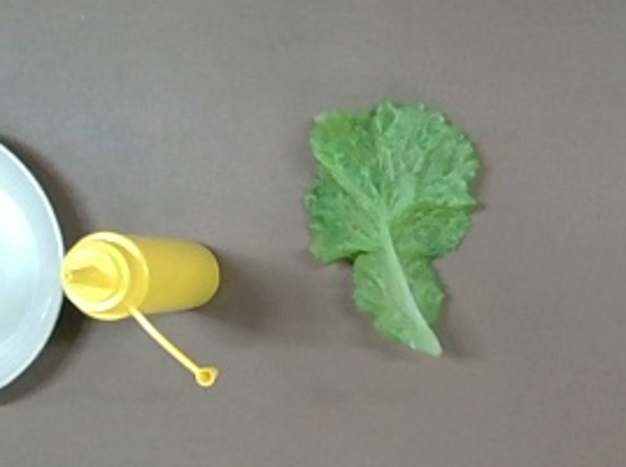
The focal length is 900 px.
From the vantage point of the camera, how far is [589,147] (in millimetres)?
597

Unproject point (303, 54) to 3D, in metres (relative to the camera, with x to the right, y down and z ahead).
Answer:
(-0.004, -0.119, 0.637)

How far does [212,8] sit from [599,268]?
31.5cm

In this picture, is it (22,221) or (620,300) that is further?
(22,221)

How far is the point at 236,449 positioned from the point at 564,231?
0.275m

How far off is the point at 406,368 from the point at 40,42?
0.337 meters

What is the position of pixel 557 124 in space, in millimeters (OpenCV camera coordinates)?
(164, -73, 602)

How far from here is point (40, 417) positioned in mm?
667

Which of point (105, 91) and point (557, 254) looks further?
point (105, 91)

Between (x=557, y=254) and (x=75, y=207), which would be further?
(x=75, y=207)

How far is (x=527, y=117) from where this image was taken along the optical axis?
1.988 ft

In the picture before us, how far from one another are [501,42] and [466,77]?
3.2cm

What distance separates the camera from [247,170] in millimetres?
642

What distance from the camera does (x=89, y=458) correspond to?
65.9 cm

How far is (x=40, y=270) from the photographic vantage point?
0.658 m

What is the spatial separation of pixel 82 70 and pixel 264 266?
18.3cm

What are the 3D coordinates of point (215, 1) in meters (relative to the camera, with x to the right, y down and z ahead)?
(-0.063, -0.155, 0.649)

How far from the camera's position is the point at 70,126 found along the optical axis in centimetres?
66.7

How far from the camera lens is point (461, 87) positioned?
0.615 m

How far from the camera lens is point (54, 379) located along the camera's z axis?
0.666 metres

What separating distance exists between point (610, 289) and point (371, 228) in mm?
167
